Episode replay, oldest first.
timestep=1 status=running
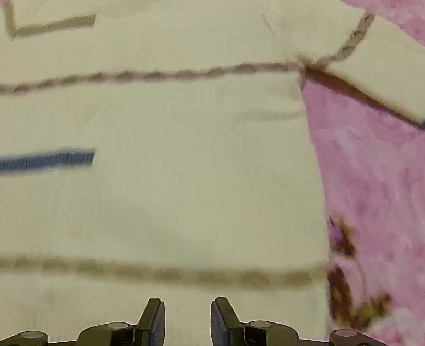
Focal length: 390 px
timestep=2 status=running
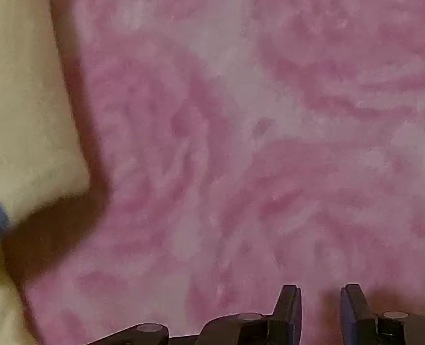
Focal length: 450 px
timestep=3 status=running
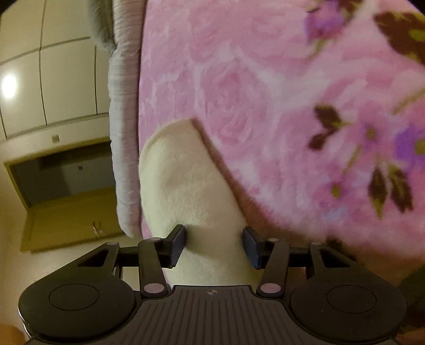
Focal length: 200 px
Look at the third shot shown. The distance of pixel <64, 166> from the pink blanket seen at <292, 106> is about 3557 millimetres.
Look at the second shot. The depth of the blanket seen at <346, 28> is 208 millimetres.
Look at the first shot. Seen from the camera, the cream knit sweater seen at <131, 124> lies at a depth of 406 millimetres.
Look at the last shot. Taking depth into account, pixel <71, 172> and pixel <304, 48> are 3618 millimetres apart.
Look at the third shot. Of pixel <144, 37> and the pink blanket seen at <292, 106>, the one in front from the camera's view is the pink blanket seen at <292, 106>.
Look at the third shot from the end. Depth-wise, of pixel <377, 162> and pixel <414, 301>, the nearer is pixel <414, 301>.
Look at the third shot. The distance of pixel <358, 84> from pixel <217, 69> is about 175 millimetres.
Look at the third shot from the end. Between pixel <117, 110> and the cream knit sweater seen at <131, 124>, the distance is 29 millimetres.
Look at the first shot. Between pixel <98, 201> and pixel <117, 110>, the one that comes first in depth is pixel <98, 201>.
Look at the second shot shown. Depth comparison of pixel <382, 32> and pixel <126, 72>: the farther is pixel <126, 72>.
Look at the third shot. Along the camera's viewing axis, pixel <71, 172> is 2750 millimetres out.
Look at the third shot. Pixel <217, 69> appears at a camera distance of 214 millimetres.
